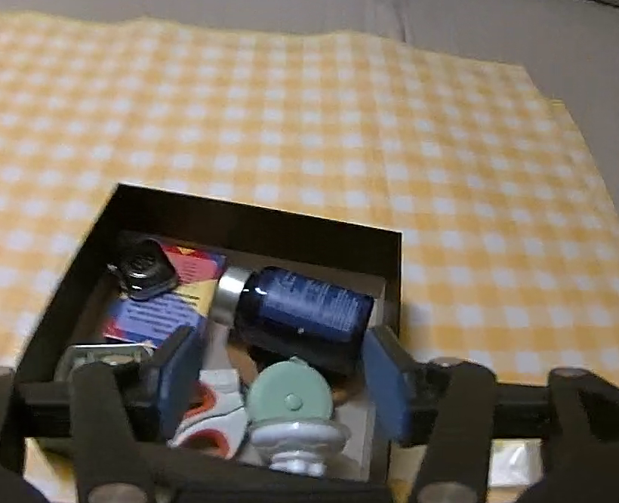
Prompt: Point to a black key fob, then give the depth in cm. Write null for anything that's not in the picture.
Response: (143, 266), 37cm

Prompt: Find the white knob. Give the pixel, then the depth in cm. Write null for anything that's not in the picture.
Response: (298, 440), 28cm

Prompt: How far off is the black open box located at (260, 211) from whoever took this picture? Tell me briefly. Write null for anything that's not in the picture.
Response: The camera sees the black open box located at (260, 211) at a depth of 37cm.

Prompt: Any colourful card box in view?
Response: Yes.

